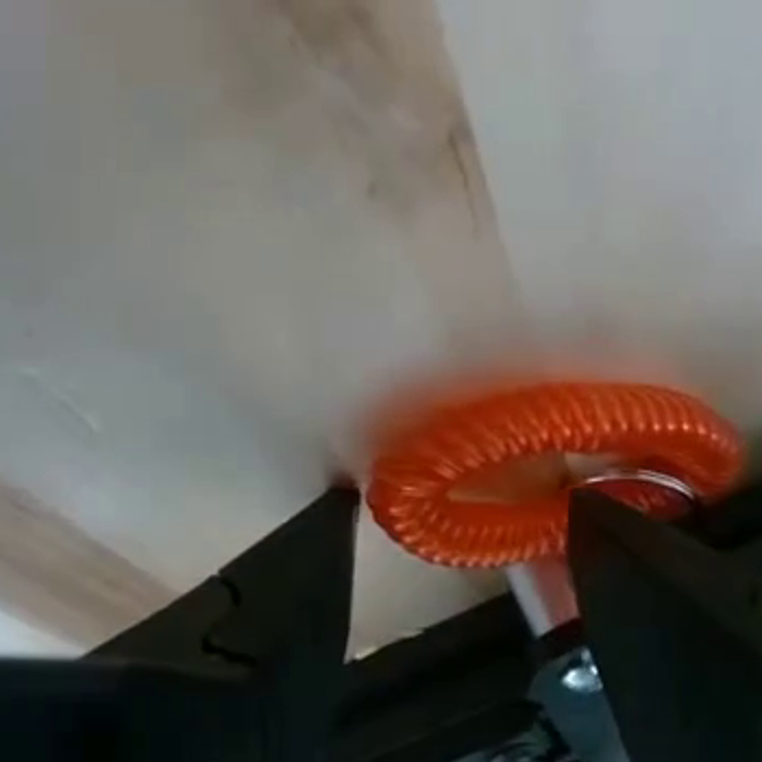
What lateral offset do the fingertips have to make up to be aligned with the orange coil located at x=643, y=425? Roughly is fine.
1 in right
